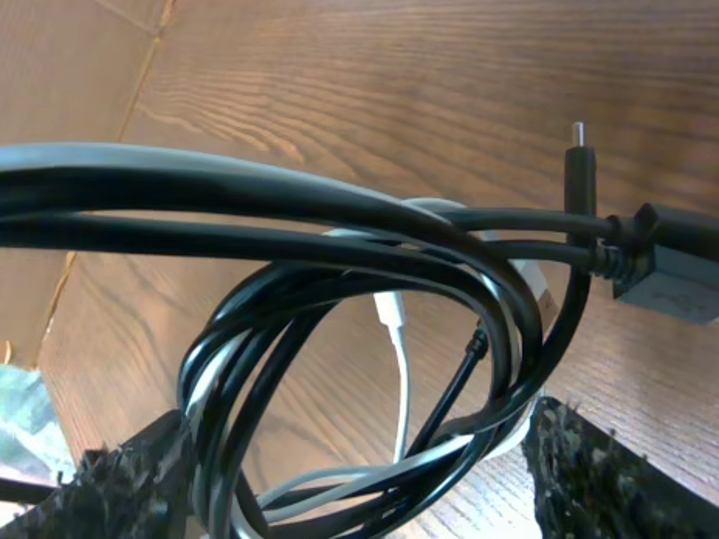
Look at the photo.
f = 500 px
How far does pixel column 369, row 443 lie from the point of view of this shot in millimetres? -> 317 mm
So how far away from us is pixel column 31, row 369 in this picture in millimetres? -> 849 mm
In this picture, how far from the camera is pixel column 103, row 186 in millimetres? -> 69 mm
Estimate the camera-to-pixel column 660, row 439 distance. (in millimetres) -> 214 mm
